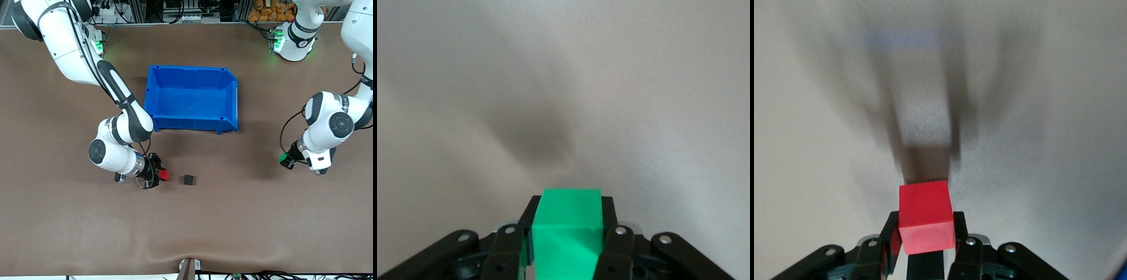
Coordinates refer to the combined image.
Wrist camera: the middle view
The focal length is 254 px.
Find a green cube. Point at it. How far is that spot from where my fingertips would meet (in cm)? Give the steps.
Where the fingertips would meet: pixel (572, 221), depth ~ 16.4 cm
Green cube: pixel (568, 233), depth ~ 11.5 cm
Forward = object depth - fingertip depth = 11.5 - 16.4 = -4.9 cm
Right of the fingertips ~ 0.2 cm
Down from the fingertips ~ -1.4 cm
Straight-line distance = sqrt(forward**2 + right**2 + down**2) = sqrt((-4.9)**2 + 0.2**2 + (-1.4)**2) = 5.1 cm
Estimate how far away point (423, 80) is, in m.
0.194
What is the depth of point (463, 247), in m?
0.105
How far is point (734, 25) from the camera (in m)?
0.189
